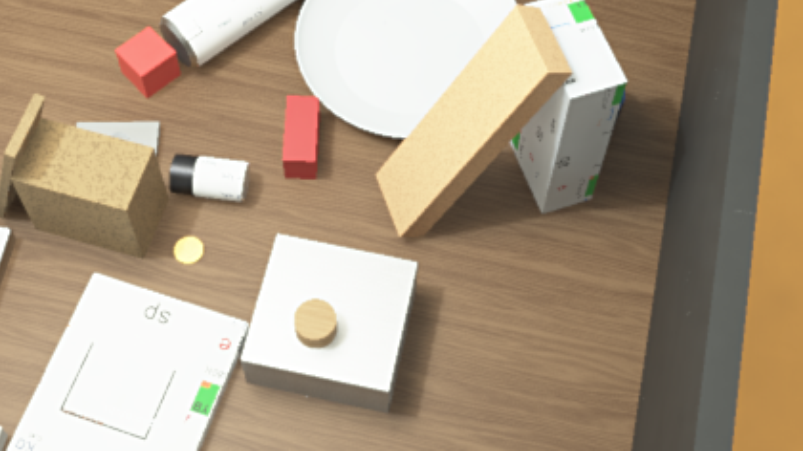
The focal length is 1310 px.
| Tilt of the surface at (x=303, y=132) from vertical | 90° |
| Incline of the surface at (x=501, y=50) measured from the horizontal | 61° |
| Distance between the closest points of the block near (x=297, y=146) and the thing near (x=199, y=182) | 28 millimeters |
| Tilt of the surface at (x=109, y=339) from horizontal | 0° |
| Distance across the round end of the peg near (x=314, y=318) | 32 millimeters |
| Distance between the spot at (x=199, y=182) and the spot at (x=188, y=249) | 55 millimeters |
